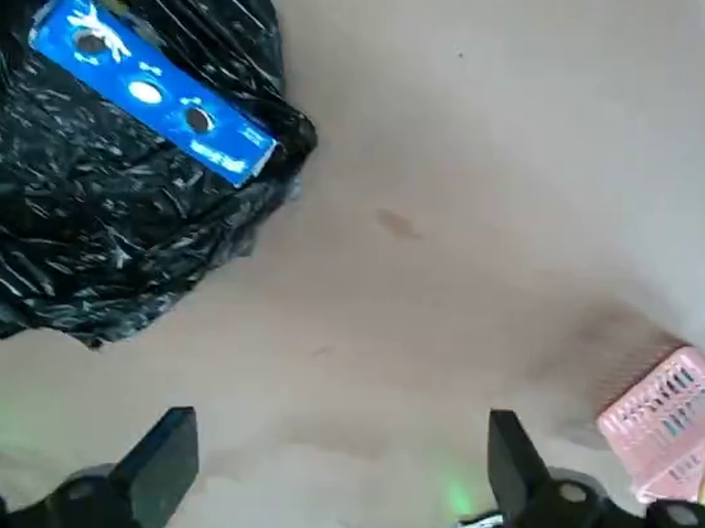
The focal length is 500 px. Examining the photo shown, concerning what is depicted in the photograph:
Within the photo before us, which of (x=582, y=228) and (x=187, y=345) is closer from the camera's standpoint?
(x=187, y=345)

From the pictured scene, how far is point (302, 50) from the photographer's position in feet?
1.440

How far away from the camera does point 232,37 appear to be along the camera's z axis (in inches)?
15.19

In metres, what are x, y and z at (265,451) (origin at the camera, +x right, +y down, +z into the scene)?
(-0.130, 0.282, 0.753)

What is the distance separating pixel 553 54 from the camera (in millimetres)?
494

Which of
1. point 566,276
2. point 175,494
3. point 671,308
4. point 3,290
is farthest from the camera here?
point 671,308

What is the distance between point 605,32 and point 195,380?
0.617 m

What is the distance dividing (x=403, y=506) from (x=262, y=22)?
880 mm

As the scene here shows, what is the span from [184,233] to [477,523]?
2.992 ft

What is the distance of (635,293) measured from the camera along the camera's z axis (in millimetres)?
748

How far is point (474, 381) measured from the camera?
30.56 inches

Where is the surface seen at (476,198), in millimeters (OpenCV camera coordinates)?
(146, -77, 577)

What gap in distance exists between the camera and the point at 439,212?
0.576 m

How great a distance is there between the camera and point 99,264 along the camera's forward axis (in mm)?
495

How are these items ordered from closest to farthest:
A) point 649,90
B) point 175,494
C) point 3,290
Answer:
point 175,494
point 3,290
point 649,90

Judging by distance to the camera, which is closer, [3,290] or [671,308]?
[3,290]

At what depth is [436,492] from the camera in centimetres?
94.9

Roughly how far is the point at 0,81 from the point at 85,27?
0.114 meters

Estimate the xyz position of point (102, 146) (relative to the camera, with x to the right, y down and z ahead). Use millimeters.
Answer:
(-220, -104, 443)

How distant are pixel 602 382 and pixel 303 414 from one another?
534 mm

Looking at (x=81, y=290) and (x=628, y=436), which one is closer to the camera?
(x=81, y=290)

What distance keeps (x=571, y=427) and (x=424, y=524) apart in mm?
358

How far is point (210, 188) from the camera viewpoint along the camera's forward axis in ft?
1.579
